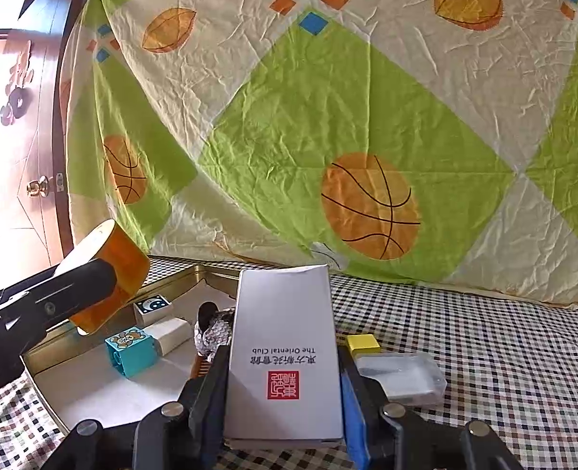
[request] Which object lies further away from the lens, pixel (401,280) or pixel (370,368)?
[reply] The more distant is pixel (401,280).
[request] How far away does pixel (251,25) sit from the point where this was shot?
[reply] 42.2 cm from the camera.
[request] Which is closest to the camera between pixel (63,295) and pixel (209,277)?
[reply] It's pixel (63,295).
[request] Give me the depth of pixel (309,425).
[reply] The camera is 8.0 cm from pixel (309,425).
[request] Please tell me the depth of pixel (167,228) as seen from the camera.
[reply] It's 57.8 cm away.
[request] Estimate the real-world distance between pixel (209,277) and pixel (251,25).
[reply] Around 44.0 cm, point to point.
